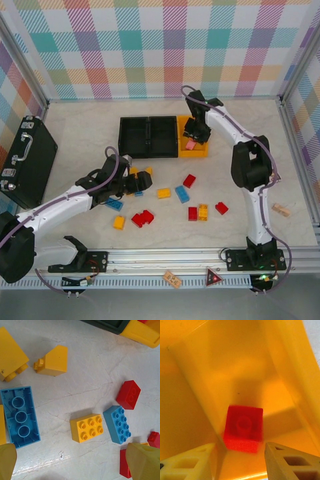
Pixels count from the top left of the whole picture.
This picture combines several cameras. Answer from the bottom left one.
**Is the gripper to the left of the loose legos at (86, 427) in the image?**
Yes

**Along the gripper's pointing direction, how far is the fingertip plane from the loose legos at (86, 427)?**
3.5 in along the approach axis.

